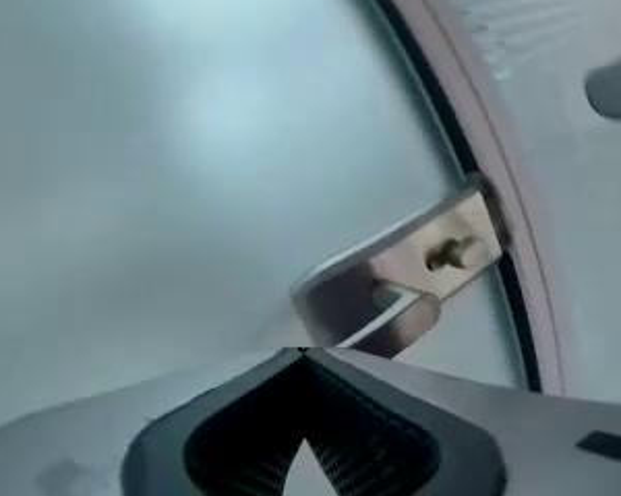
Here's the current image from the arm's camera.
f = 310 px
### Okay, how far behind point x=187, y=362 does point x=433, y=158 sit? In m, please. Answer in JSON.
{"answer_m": 0.042}

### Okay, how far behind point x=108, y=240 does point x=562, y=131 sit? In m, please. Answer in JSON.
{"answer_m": 0.113}

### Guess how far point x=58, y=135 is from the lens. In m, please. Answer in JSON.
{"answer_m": 0.179}

